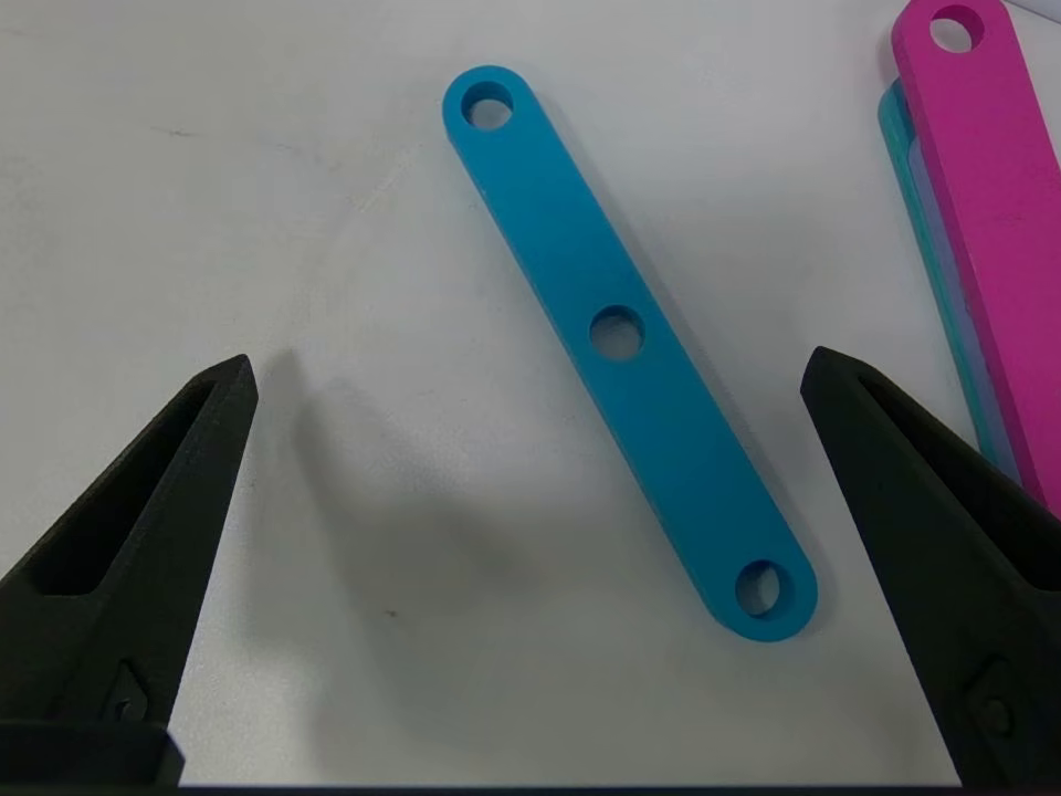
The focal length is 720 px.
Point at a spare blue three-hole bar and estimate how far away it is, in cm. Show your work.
Location: (629, 354)
Opposite edges: (461, 76), (788, 637)
Size in the image = sqrt((788 - 461)^2 + (637 - 76)^2) = 649 px
Actual size ≈ 11.7 cm
Distance from the camera = focal length * actual size / size in the image = 720 * 11.7 / 649 = 13.0 cm
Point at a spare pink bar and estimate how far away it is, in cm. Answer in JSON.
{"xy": [1021, 278], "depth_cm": 12.1}
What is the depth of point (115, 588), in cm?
7.8
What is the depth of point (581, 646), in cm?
12.7
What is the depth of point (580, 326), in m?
0.13
